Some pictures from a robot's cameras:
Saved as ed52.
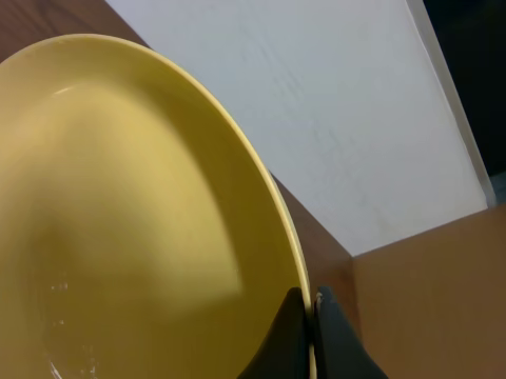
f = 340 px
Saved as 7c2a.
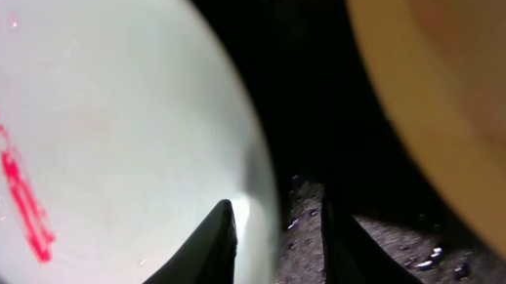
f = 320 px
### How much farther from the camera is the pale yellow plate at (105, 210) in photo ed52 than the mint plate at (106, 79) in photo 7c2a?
2.5 centimetres.

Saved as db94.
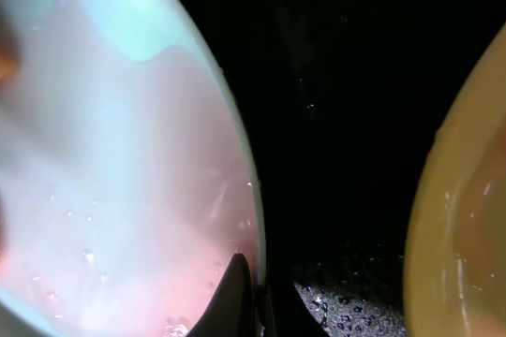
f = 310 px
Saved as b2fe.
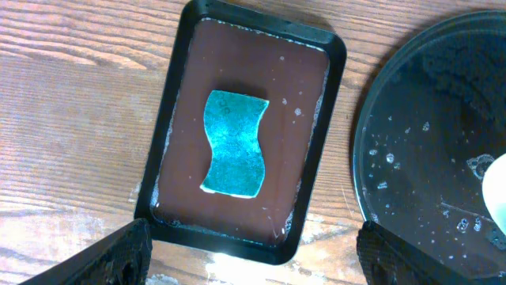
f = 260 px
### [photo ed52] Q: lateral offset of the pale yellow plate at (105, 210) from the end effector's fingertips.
7.7 centimetres left.

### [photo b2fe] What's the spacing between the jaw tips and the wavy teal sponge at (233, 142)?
Approximately 20.2 centimetres.

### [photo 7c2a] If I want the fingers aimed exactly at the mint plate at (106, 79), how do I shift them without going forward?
5.6 centimetres left, then 3.5 centimetres up.

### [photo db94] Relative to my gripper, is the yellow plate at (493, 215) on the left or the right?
Right.

